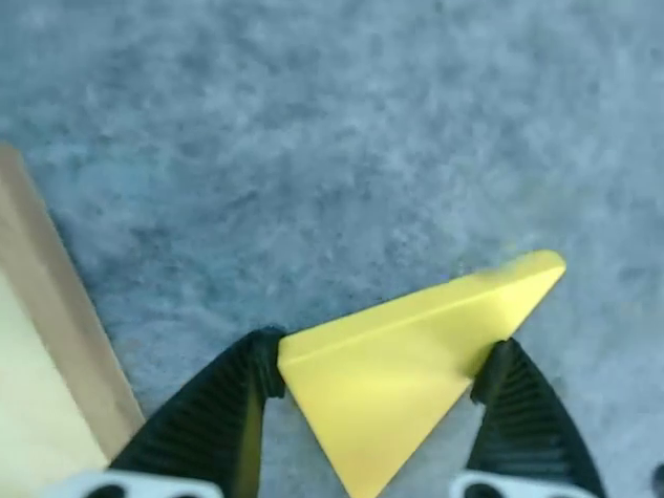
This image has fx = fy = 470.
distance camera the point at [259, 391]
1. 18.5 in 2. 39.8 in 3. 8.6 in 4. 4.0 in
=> 4. 4.0 in
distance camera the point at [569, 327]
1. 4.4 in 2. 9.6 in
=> 1. 4.4 in
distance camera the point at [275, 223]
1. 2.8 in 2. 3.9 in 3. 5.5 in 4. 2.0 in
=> 2. 3.9 in
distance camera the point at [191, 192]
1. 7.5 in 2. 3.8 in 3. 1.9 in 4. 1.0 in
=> 2. 3.8 in
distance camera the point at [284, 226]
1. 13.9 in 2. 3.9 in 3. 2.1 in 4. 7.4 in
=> 2. 3.9 in
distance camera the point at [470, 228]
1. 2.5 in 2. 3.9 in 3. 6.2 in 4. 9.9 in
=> 2. 3.9 in
